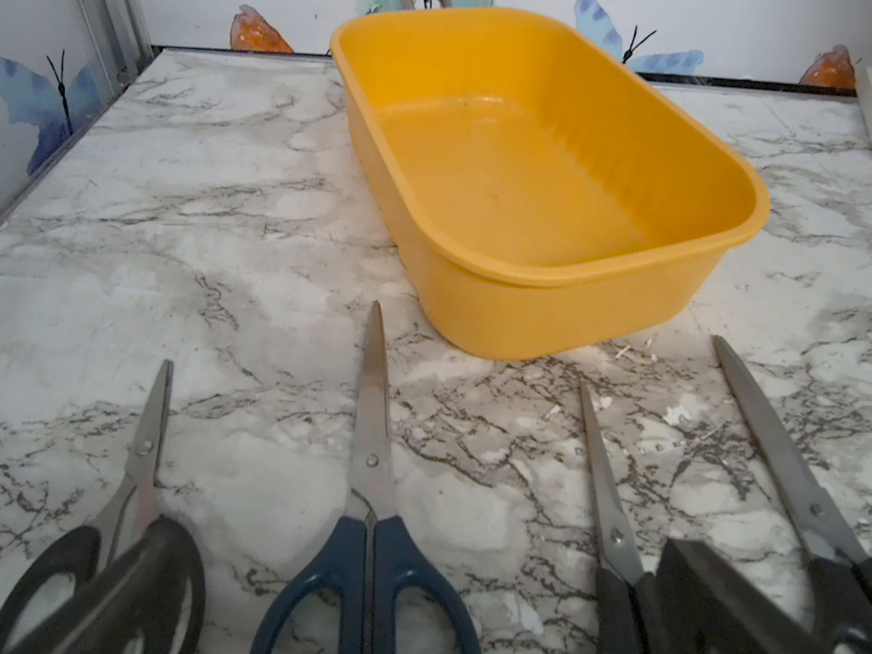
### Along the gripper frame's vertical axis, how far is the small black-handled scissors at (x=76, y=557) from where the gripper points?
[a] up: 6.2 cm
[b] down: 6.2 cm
[b]

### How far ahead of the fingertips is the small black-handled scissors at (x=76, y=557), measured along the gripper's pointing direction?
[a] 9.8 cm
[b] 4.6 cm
[b]

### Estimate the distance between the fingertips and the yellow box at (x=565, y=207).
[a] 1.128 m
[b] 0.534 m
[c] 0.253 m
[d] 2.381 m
[c]

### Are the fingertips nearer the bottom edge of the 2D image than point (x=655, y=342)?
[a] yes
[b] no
[a]

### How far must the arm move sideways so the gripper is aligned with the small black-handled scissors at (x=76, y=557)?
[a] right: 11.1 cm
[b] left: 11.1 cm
[b]

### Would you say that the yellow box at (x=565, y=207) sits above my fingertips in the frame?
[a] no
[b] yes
[b]

